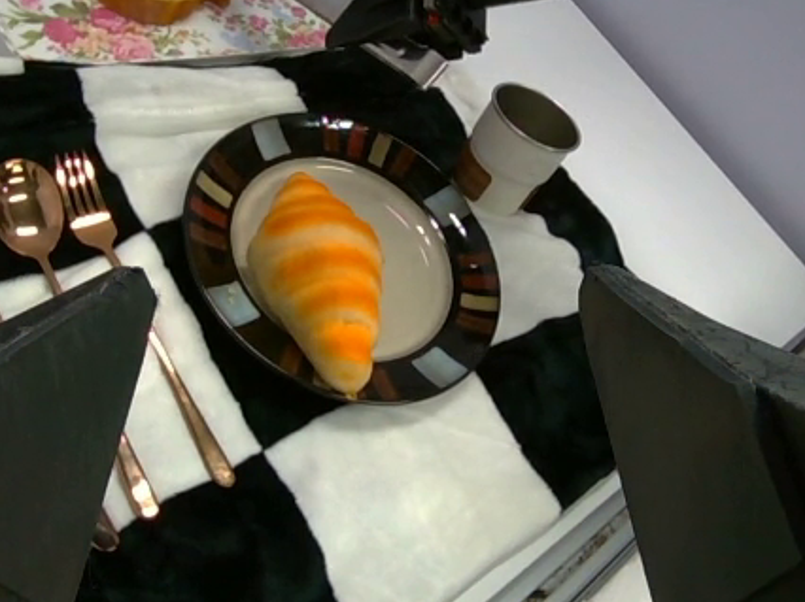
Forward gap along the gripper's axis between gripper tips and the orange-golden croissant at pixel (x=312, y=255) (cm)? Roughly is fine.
16
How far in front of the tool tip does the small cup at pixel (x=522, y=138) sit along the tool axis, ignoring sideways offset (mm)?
291
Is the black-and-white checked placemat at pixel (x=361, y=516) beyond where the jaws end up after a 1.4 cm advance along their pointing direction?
yes
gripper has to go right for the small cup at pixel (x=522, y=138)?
yes
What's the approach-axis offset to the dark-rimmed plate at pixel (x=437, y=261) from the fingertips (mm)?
215
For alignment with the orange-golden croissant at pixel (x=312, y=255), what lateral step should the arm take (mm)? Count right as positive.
-38
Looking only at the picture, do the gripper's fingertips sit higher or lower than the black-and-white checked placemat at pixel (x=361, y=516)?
higher
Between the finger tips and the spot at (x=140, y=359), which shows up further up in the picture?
the finger tips
